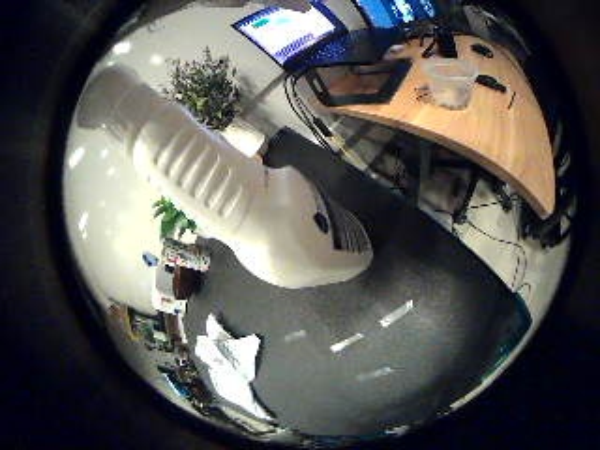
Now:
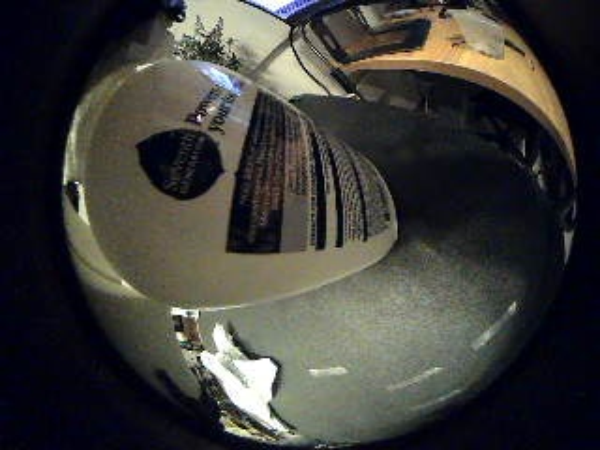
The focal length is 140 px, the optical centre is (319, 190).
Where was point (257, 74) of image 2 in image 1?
[255, 103]
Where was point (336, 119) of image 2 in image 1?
[311, 164]
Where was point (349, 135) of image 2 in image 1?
[317, 180]
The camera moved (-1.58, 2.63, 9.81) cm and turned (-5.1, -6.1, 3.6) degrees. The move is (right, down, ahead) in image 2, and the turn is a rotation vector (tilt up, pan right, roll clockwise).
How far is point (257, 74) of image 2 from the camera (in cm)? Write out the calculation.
Same point in image 1: (255, 103)
Lens distortion: too large to triangulate
Depth by eye: about 36.0 cm
